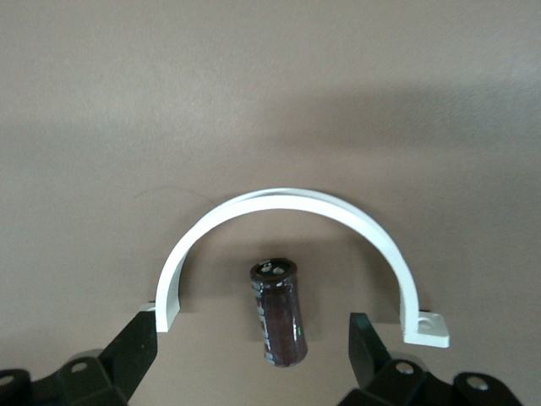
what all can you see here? there's a white arch-shaped bracket, a dark brown capacitor and two black gripper fingers on a plain beige-grey surface.
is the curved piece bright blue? no, it's white
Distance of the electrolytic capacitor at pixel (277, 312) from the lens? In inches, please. 7.7 inches
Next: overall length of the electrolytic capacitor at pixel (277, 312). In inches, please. 2.6 inches
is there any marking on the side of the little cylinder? yes, it has pale printed markings running down its side.
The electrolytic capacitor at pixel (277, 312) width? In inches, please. 1.0 inches
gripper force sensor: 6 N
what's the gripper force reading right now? the gripper force sensor reads 6 N.
